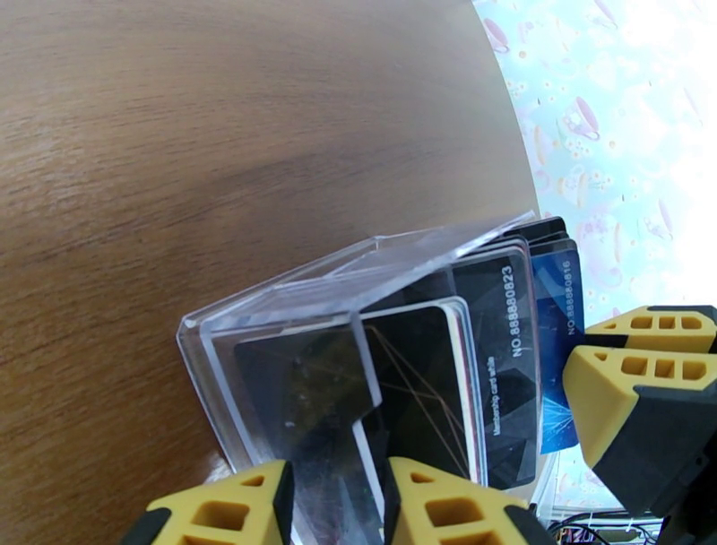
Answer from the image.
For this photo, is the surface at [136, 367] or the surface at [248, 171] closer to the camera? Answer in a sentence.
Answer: Pretty sure it's the surface at [136, 367].
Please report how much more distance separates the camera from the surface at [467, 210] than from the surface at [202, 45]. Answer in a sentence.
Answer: The gap is 13.8 cm.
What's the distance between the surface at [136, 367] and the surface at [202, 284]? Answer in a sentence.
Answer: I get 2.9 cm.
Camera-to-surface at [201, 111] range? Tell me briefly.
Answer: About 9.8 cm.
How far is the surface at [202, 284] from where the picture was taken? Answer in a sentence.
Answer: The camera is 9.7 cm from the surface at [202, 284].
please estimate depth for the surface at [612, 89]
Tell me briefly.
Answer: Roughly 36.9 cm.
